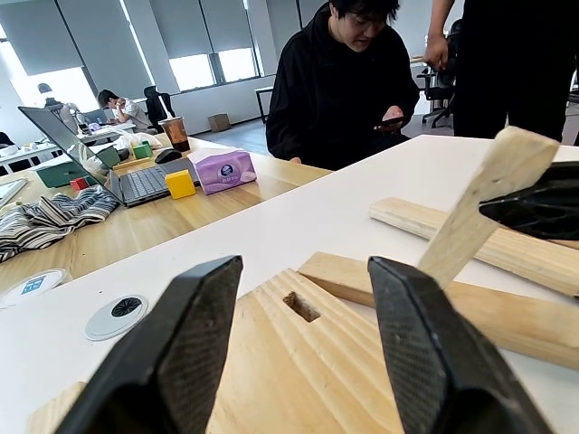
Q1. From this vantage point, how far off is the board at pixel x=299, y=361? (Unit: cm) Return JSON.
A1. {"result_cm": 17.0}

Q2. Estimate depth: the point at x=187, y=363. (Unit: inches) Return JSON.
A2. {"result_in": 2.4}

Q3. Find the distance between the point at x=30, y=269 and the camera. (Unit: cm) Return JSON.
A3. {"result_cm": 41.2}

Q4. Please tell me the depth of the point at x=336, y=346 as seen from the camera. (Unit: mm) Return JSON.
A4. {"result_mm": 175}

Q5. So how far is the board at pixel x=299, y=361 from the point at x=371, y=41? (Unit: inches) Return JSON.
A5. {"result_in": 40.6}

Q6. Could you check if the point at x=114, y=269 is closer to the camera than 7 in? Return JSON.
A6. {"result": false}

